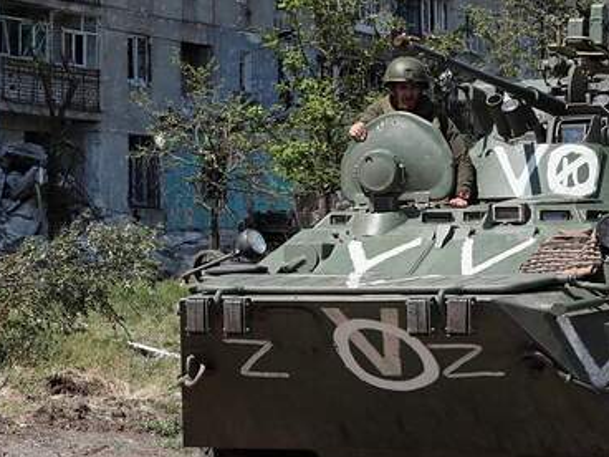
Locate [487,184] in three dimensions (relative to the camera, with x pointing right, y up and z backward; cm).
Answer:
(95, 23, -1018)

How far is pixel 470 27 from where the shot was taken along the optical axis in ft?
91.6

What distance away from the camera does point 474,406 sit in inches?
333

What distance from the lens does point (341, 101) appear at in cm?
2006

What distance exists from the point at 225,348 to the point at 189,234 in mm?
26360

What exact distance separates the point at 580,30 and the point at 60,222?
2089cm

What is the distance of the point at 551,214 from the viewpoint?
30.6 ft

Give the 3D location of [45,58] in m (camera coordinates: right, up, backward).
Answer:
(-4.29, 2.81, -33.00)

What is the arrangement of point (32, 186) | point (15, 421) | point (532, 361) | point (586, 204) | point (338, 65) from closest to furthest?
1. point (532, 361)
2. point (586, 204)
3. point (15, 421)
4. point (338, 65)
5. point (32, 186)

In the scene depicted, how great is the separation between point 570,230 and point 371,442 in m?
1.33

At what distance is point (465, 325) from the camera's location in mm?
8186

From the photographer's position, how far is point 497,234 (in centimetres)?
917

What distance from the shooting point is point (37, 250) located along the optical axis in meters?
14.3

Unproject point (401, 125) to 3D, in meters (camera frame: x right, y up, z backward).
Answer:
(0.50, 0.53, -10.09)

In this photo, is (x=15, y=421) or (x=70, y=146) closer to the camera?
(x=15, y=421)

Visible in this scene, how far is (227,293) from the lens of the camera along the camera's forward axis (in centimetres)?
884

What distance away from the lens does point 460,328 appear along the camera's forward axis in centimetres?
819

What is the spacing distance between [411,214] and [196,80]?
16789mm

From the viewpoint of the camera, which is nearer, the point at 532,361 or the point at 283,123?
the point at 532,361

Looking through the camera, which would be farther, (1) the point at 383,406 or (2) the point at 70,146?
(2) the point at 70,146

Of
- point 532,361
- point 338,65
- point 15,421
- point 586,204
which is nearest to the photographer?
point 532,361

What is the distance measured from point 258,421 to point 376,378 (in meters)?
0.71

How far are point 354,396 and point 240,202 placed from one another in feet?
90.1
